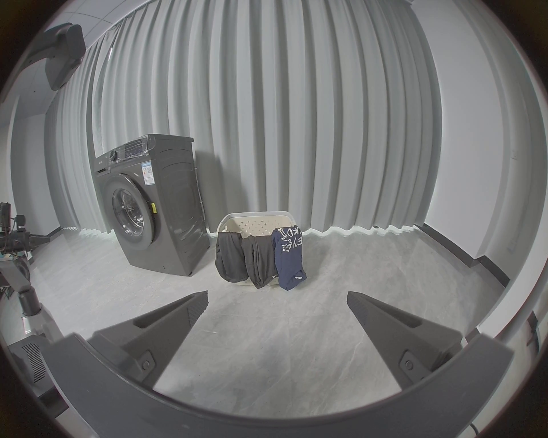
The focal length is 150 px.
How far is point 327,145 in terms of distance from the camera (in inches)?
39.56

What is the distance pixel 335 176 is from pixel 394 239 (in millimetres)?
820

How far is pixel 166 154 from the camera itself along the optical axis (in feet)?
2.066

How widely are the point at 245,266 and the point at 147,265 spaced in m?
0.767

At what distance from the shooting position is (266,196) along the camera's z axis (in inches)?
48.60

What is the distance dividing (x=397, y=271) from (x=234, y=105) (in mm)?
1657

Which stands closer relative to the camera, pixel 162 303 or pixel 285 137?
pixel 162 303

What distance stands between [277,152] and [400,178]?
1106 millimetres

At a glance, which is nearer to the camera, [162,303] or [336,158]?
[162,303]

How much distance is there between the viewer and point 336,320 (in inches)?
22.64

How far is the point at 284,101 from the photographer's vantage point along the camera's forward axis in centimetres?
89.2

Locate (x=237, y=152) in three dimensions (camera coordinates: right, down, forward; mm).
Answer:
(-291, -517, 1090)

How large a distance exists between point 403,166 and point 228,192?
155.8 cm

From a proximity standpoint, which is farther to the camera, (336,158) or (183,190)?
(336,158)

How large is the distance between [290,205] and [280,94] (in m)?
0.858

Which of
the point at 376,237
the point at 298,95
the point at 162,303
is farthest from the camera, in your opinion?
the point at 376,237

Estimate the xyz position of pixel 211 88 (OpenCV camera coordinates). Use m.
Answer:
(-0.475, -0.995, 0.852)

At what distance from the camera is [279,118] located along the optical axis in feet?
3.022

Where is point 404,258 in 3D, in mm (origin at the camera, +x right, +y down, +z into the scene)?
(1001, 304, 902)

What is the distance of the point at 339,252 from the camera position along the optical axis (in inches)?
41.29

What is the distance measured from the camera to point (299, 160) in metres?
1.065

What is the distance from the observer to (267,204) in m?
1.258

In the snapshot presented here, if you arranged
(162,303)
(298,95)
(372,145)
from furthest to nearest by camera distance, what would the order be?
(372,145)
(298,95)
(162,303)
